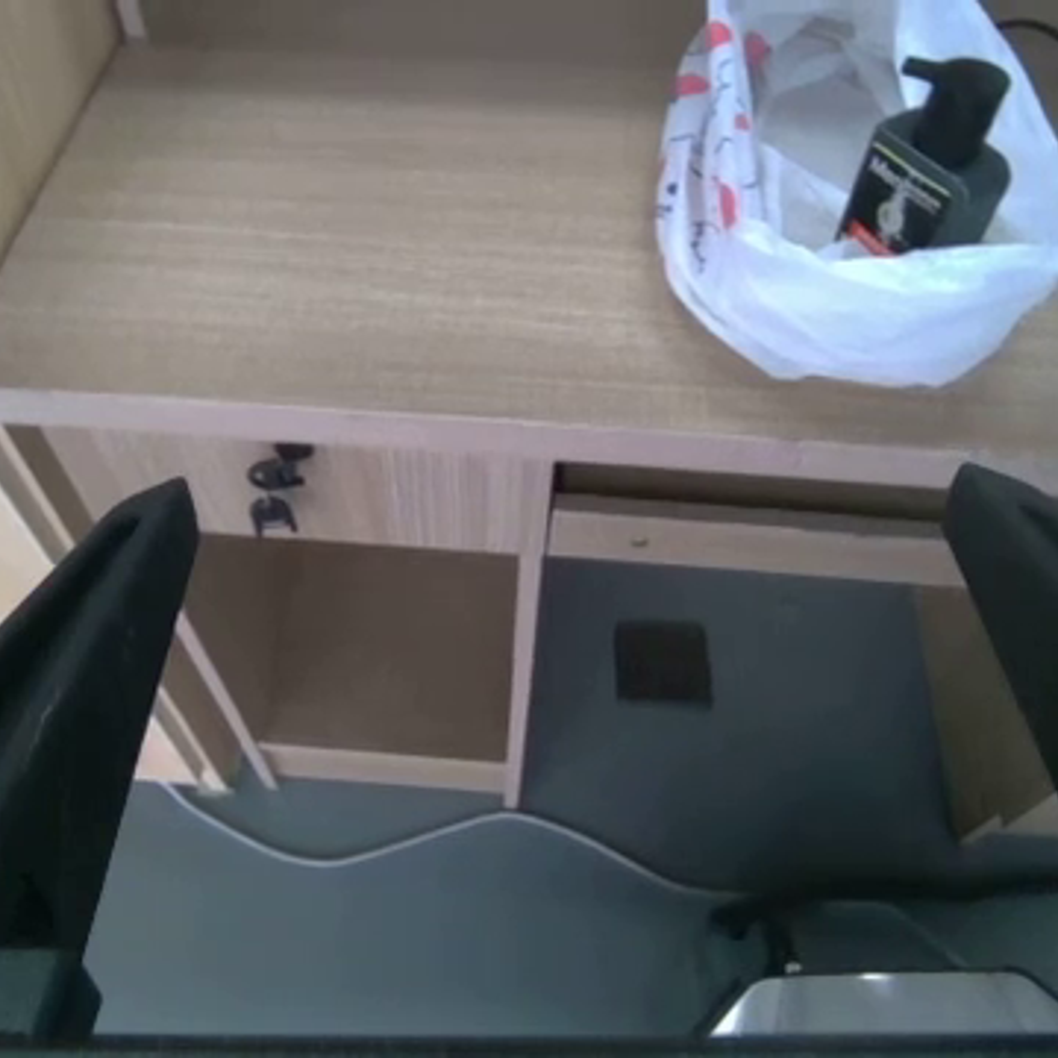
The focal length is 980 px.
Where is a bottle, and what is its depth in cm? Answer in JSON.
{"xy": [936, 174], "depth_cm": 43.6}
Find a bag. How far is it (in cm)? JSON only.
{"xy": [824, 310], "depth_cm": 43.3}
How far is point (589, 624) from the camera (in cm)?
119.7
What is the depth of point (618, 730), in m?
1.117
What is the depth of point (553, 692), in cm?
115.0
